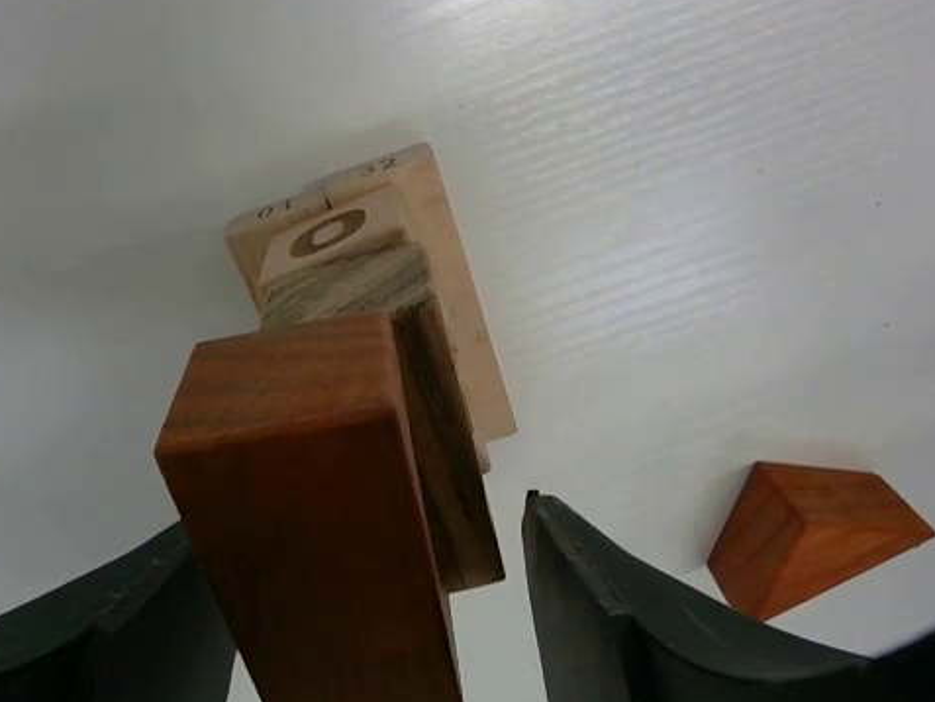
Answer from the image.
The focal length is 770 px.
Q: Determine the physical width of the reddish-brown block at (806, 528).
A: 36 millimeters
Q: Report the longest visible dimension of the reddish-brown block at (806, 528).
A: 57 millimeters
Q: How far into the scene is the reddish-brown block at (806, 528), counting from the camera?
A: 205 millimeters
